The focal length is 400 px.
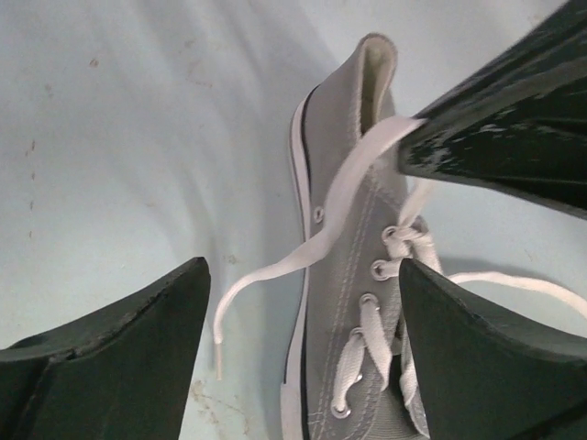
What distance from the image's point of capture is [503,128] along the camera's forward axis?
10.1 centimetres

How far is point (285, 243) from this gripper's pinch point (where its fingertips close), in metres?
0.083

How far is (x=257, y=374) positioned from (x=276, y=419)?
0.026 m

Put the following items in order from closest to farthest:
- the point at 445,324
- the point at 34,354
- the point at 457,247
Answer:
1. the point at 34,354
2. the point at 445,324
3. the point at 457,247

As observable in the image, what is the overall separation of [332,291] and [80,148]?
6.03 inches

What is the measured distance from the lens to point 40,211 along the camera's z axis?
20.3 centimetres

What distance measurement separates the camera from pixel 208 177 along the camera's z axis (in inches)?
8.98

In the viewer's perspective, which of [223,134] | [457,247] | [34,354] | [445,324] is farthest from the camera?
[457,247]

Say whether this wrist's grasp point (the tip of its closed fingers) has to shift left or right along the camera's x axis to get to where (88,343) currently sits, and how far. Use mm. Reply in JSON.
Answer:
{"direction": "left", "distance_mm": 42}

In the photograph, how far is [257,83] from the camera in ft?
0.810

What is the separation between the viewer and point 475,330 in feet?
0.268

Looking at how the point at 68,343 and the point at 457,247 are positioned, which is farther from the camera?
the point at 457,247

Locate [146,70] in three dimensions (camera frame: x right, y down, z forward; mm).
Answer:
(-85, -87, 231)

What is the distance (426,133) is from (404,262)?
54 millimetres

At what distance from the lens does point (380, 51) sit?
184 millimetres

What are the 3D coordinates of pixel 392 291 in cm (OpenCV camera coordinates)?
(4.4, 3.2, 17.5)

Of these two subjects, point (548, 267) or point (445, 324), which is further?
point (548, 267)

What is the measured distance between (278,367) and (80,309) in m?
0.106

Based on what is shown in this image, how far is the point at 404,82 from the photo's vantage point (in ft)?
0.907

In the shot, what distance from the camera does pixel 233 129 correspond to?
237mm

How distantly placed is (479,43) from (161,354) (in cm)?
31.9

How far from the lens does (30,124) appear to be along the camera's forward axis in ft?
0.687

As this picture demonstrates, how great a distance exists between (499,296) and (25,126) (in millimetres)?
303

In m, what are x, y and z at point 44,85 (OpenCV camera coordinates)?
(-0.133, -0.072, 0.215)

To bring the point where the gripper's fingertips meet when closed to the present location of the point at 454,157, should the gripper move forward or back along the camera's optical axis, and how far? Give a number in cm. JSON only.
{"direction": "back", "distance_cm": 3.7}

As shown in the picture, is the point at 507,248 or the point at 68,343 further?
the point at 507,248

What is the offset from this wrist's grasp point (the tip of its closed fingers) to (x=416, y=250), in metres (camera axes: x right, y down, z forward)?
(0.053, -0.004, 0.027)
